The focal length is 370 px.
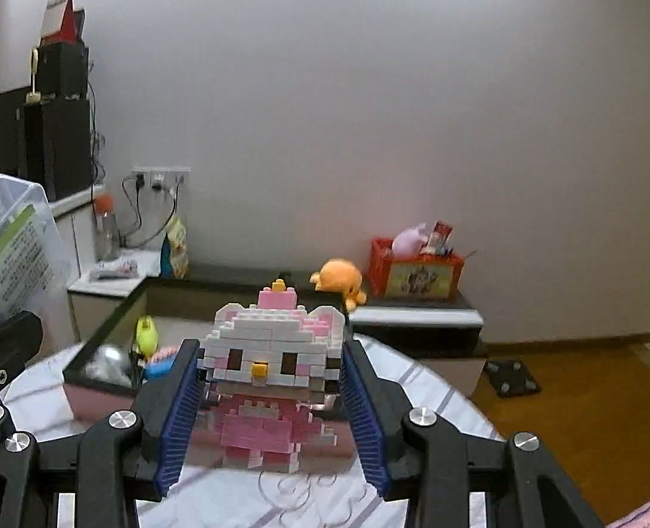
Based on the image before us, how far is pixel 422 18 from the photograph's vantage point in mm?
1150

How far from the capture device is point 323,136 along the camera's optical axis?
1291 millimetres

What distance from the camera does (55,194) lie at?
0.977 meters

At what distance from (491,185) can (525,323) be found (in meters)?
0.750

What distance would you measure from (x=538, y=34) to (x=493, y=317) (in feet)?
4.342

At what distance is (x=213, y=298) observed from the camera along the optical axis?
47.8 cm

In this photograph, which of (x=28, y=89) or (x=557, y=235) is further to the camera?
(x=557, y=235)

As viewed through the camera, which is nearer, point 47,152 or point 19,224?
point 19,224

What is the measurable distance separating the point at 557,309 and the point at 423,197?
1020 millimetres

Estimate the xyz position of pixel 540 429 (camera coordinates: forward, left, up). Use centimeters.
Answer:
(120.1, -90.6, -66.1)

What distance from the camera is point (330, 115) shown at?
126.7 cm

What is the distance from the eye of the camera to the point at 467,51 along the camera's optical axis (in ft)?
3.958

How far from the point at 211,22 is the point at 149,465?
1439 millimetres

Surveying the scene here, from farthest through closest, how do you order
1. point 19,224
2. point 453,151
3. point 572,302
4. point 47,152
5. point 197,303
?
point 572,302 → point 453,151 → point 47,152 → point 197,303 → point 19,224

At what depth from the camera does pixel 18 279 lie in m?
0.092

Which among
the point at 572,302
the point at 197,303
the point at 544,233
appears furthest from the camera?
the point at 572,302

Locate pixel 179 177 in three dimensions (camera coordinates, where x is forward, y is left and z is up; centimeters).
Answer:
(129.6, 54.8, 33.3)

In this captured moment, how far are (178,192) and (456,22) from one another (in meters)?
1.307

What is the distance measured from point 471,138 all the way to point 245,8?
1.000 metres

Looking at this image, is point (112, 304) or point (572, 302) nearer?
point (112, 304)

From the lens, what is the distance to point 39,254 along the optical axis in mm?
101

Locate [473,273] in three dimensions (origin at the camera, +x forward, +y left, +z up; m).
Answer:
(1.540, -0.662, -0.045)

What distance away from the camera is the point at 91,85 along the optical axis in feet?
3.678
